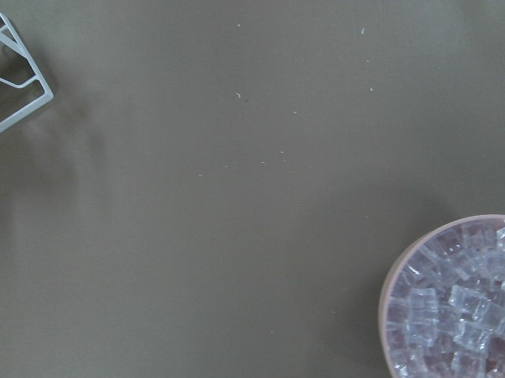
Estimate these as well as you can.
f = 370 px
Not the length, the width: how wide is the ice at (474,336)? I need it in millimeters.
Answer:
32 mm
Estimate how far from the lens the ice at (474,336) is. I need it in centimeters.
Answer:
34.2 cm
